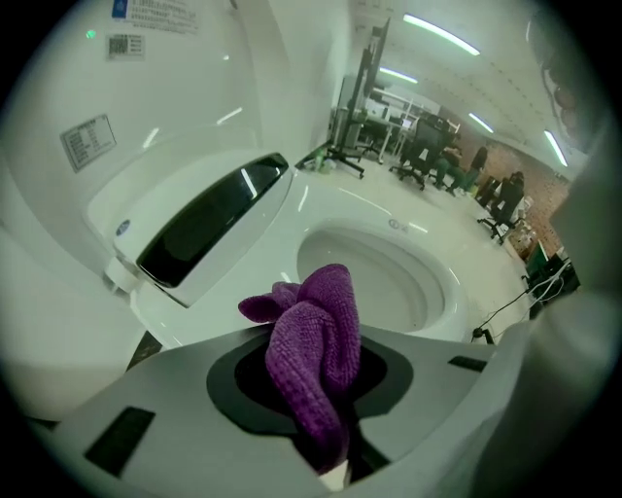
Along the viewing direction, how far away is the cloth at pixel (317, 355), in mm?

~61 millimetres

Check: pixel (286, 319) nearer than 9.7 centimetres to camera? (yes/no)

Yes

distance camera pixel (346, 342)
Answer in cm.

~6.3 centimetres

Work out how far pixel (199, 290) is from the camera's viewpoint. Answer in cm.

~12.8 centimetres

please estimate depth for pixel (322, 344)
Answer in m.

~0.065 metres

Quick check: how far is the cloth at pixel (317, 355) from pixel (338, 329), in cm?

~1.7 centimetres

